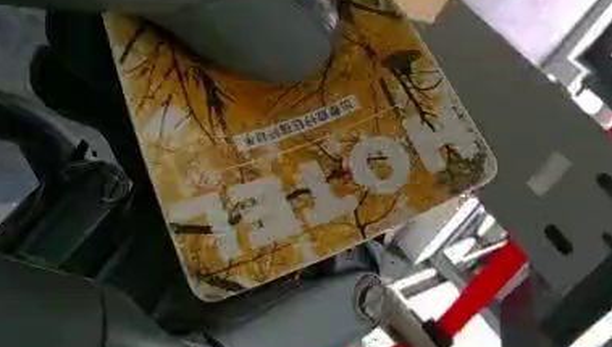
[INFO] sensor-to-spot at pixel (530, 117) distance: 39.1 inches
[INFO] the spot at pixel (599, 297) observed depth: 35.7 inches
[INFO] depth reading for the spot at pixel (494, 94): 40.5 inches
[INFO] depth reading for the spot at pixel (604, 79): 123.0 inches
